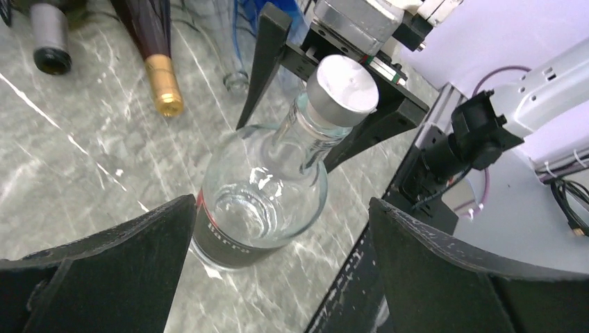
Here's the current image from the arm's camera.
Numbering them 1 and 2 from the left in this photo, which gets number 1, the silver cap near (342,90) or the gold cap near (168,102)?
the gold cap
If the arm was aimed at the silver cap near (342,90) but stopped at the gold cap near (168,102), on which side of its target did it miss, right or left?
left
